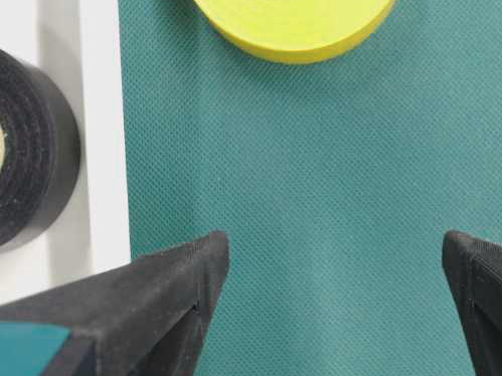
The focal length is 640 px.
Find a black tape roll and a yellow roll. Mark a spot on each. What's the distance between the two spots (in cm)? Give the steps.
Black tape roll: at (41, 156), depth ≈ 19.4 cm
Yellow roll: at (289, 24), depth ≈ 19.9 cm
Gap in the image plane ≈ 8.6 cm
Depth gap = 19.9 - 19.4 = 0.5 cm
Straight-line distance = √(gap in the image plane² + depth gap²) = √(8.6² + 0.5²) = 8.6 cm
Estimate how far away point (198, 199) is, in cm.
21.8
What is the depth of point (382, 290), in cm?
21.7
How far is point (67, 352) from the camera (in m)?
0.090
